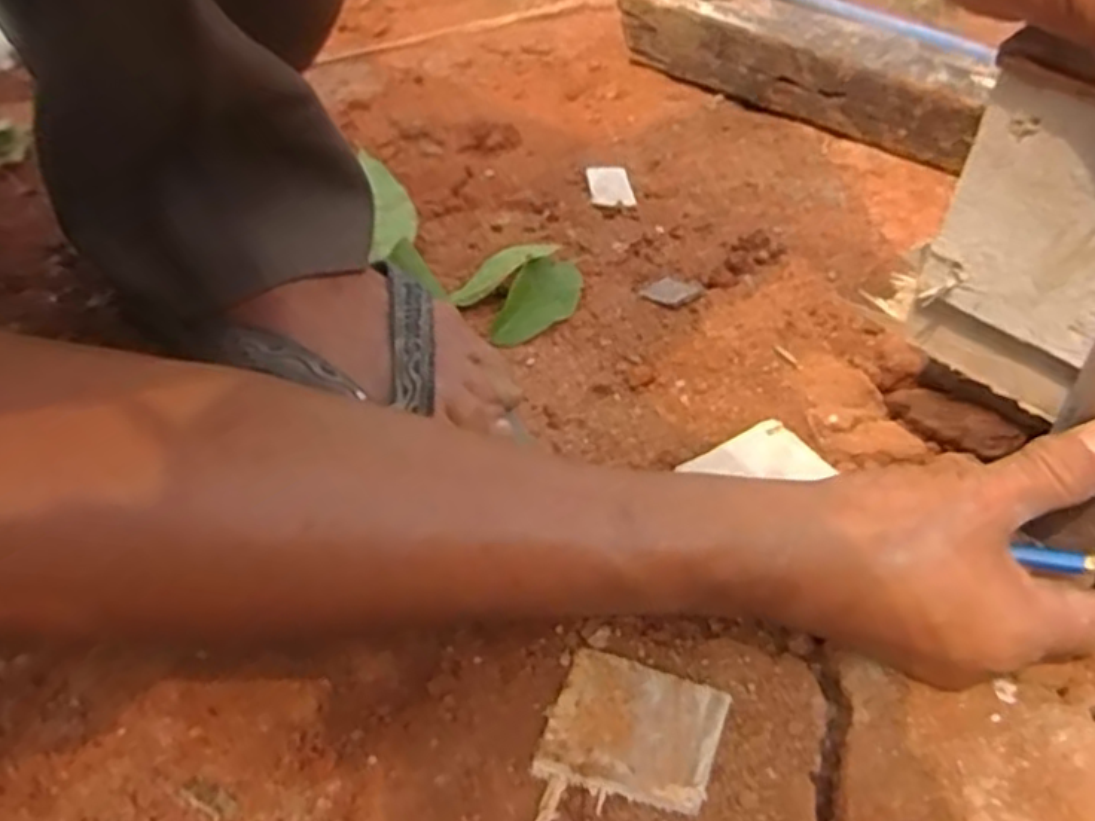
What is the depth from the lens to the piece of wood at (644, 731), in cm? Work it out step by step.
Opposite edges: (548, 711), (716, 756)
Physical size across the view ≈ 6.1 cm
Apparent size = √((716 − 548)² + (756 − 711)²) = 174 px
Focal length ≈ 910 px
Distance = focal length × physical size ÷ apparent size = 910 × 6.1 ÷ 174 = 31.9 cm
